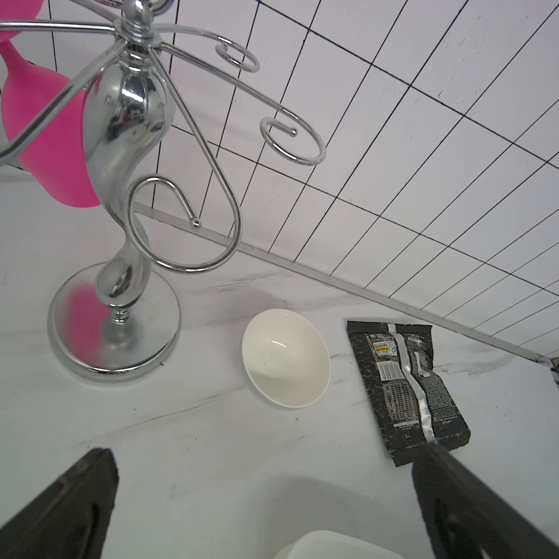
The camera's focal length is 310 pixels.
approach-axis distance from the fingertips to the small white bowl seen at (285, 354): 28 cm
the small white bowl seen at (285, 354) left or right of hand: Right
